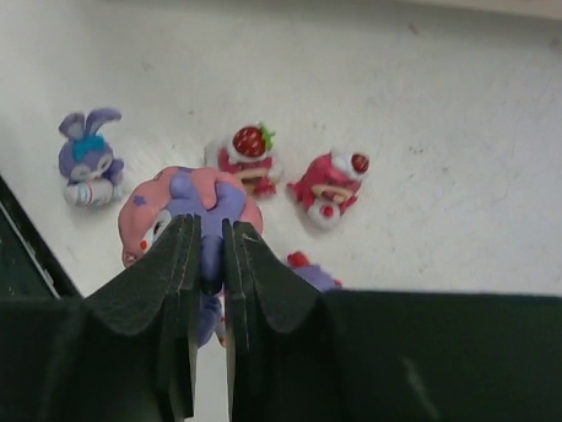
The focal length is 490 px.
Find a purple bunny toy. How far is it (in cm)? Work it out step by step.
Location: (90, 168)
Edge pixels: (59, 157), (114, 157)
Size in the image = 114 - 59 = 55 px
Physical size ≈ 3.5 cm
Depth = focal length · physical size / size in the image = 490 · 3.5 / 55 = 31.2 cm
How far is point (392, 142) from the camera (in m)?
0.38
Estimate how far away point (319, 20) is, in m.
0.41
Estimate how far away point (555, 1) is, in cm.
35.9
